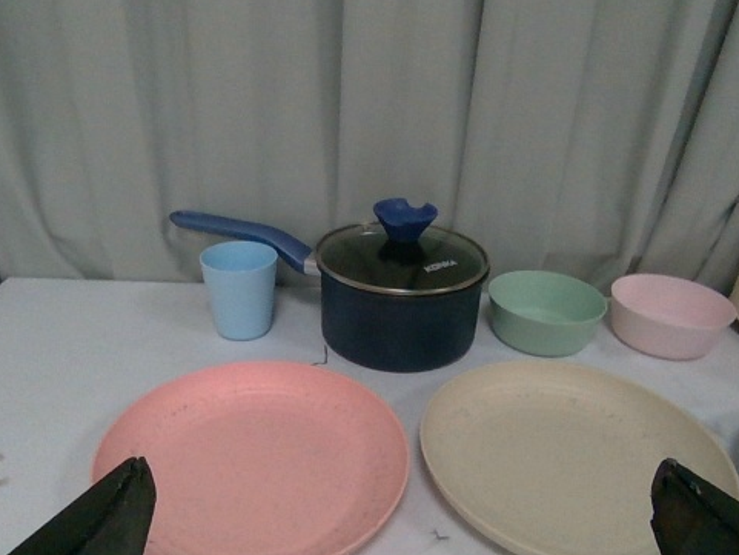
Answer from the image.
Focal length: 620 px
(1) How far is the beige plate at 544,452 displaced sideways from the gripper fingers in mm?
Solution: Right by 157 mm
(2) How far is the pink plate at 278,460 displaced sideways from the gripper fingers in mm?
Solution: Left by 51 mm
(3) What forward distance along the tool axis separates the fingertips from the pink plate at 278,460 in mm?
Solution: 281 mm
